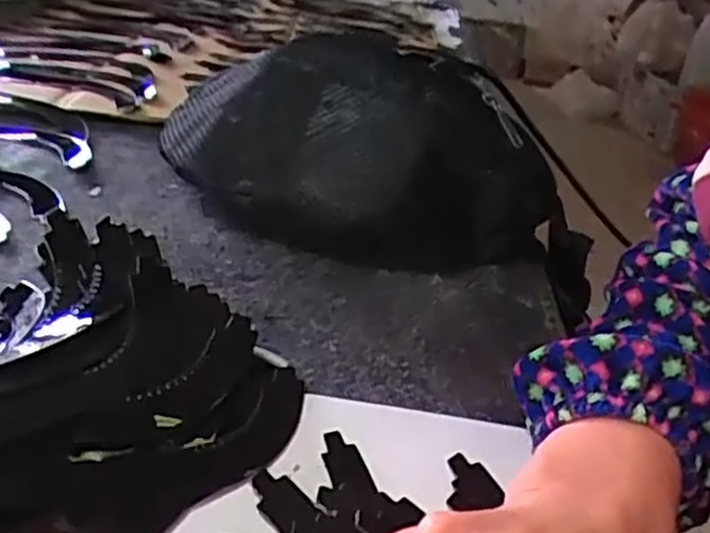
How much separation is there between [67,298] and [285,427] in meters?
0.111

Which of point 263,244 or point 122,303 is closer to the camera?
point 122,303

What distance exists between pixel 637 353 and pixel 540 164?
234mm

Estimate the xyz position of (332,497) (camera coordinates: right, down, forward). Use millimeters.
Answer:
(-8, 86, 274)

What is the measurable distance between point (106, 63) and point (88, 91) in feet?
0.383

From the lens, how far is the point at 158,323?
1.052ft

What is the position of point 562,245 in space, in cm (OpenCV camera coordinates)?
(15.5, -1.6, 54.5)

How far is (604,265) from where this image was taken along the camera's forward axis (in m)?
0.542

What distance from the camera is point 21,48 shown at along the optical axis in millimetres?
790

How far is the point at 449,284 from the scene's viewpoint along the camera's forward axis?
44.1 cm

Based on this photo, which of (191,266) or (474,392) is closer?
(474,392)

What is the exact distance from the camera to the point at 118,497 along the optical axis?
25.7 centimetres

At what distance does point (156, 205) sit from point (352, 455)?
0.242 m

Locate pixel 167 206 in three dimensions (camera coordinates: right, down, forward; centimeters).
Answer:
(-12.1, -3.9, 48.2)

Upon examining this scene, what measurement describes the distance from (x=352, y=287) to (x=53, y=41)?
57.3cm

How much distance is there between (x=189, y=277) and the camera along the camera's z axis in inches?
16.37

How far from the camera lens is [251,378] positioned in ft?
1.072

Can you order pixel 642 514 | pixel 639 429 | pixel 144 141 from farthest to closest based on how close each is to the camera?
pixel 144 141, pixel 639 429, pixel 642 514

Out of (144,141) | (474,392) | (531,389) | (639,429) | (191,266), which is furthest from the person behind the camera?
(144,141)

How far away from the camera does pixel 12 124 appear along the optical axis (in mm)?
579

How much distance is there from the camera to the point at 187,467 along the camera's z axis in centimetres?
27.4

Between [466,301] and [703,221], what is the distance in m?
0.139

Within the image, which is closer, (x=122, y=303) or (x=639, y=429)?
(x=639, y=429)
